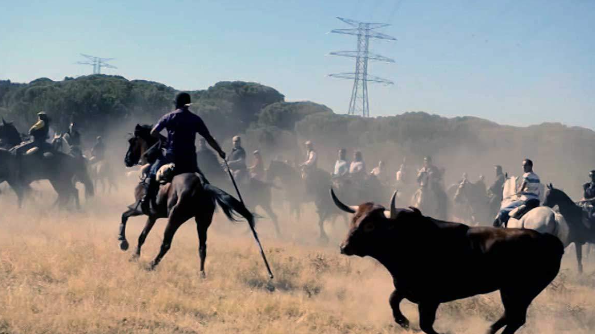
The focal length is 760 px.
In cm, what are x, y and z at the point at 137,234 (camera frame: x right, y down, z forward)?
(-328, 139, 1550)

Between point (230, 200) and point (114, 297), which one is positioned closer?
point (114, 297)

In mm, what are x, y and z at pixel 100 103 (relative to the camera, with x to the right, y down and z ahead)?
(-15647, -5086, 59992)

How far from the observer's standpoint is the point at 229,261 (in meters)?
12.3

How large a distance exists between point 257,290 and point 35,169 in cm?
1048

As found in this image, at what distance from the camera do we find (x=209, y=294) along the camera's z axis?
9658 millimetres

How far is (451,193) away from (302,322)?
18.9 m

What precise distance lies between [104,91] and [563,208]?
5179cm

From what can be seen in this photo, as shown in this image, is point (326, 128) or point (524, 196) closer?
point (524, 196)

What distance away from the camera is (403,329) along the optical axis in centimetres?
891

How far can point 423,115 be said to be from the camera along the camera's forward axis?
62.5 meters

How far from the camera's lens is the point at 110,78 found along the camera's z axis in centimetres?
7048

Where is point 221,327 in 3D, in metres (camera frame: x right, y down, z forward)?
(-0.82, 1.73, 8.17)

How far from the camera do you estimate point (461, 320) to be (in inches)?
392

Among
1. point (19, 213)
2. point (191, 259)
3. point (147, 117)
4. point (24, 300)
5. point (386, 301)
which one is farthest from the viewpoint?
point (147, 117)

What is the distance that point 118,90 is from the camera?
63.6m

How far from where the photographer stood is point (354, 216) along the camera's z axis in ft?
26.1

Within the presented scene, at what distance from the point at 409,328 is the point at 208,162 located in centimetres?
1153

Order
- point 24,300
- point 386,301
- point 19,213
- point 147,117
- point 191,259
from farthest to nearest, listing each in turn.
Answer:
point 147,117 > point 19,213 > point 191,259 > point 386,301 > point 24,300

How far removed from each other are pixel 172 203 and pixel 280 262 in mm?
2536

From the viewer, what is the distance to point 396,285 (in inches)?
321

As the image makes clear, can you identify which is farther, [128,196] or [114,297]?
[128,196]

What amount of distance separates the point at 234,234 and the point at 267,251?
495 cm
